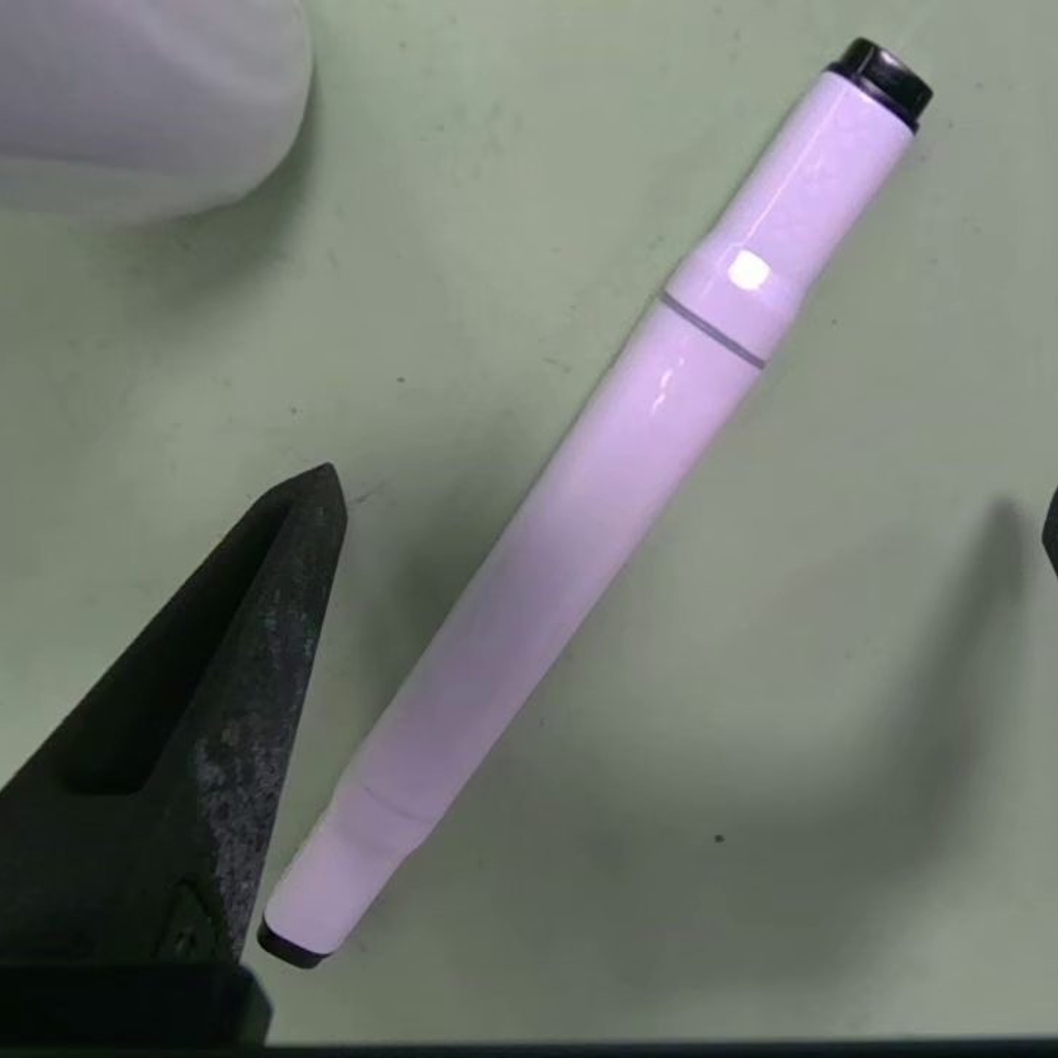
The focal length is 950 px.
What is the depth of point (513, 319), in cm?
13.0
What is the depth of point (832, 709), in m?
0.150
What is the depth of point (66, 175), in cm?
8.0
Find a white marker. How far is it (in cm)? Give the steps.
Position in the image: (588, 501)
Endpoints: (283, 959), (897, 59)
Size in pixels = √((897 − 283)² + (959 − 59)²) = 1089 px
Real size ≈ 15.2 cm
Depth = focal length × real size ÷ size in pixels = 950 × 15.2 ÷ 1089 = 13.3 cm
